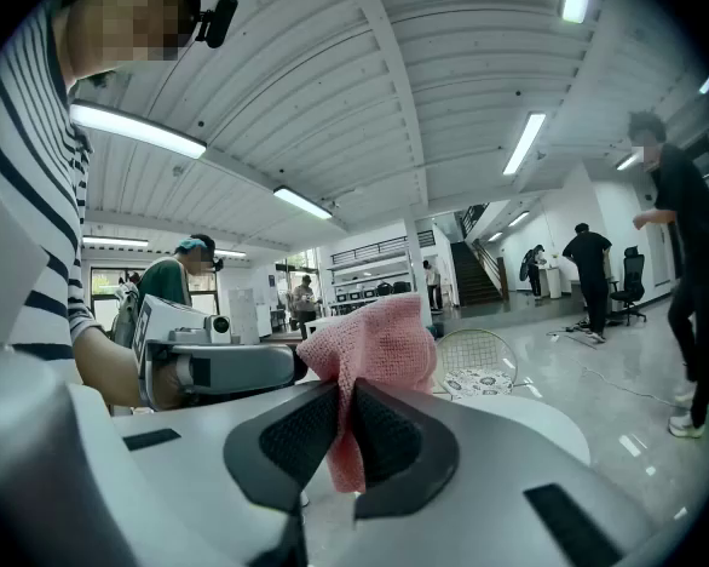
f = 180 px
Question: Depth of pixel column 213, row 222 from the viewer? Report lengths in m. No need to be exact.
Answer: 2.8

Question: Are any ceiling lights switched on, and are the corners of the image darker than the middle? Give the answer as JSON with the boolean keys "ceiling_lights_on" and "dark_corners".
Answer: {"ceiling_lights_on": true, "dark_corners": true}

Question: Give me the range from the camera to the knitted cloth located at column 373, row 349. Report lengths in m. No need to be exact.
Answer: 0.1

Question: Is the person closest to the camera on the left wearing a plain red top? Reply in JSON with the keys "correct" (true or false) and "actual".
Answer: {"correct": false, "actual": "The person is wearing a striped black and white top."}

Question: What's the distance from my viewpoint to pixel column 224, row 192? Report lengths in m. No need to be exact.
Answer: 2.1

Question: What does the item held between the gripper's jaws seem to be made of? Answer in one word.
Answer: Fabric

